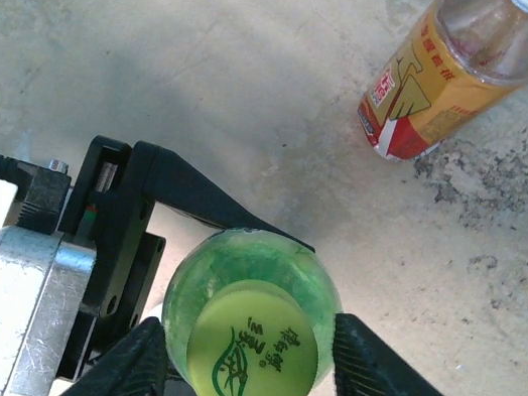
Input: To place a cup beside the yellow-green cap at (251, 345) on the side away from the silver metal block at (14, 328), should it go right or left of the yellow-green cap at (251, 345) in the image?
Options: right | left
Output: right
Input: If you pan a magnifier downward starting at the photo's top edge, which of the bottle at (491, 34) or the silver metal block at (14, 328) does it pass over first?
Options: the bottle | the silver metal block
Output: the bottle
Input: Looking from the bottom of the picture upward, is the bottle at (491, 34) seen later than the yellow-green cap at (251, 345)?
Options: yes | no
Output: yes
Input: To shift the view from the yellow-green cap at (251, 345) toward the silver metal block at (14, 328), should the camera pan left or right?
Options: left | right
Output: left
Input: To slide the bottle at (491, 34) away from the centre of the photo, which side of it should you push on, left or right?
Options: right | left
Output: left
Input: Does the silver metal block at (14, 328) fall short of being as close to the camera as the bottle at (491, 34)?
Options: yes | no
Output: no
